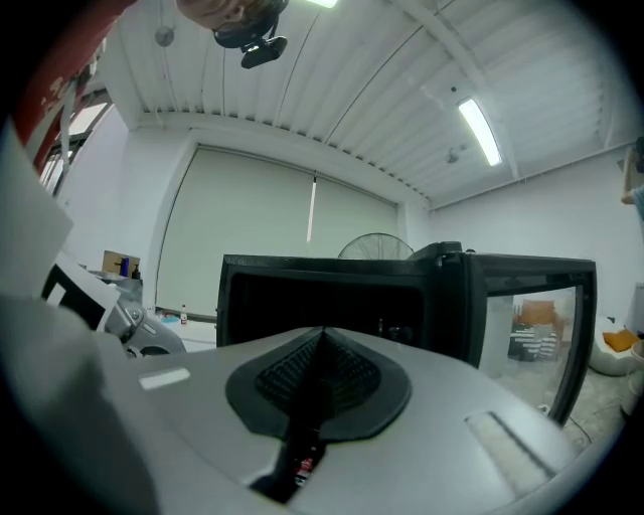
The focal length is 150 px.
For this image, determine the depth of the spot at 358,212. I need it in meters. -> 2.385 m, roughly.
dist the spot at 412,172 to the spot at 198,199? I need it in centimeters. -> Looks like 320.7 cm.
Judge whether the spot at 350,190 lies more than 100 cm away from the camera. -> Yes.
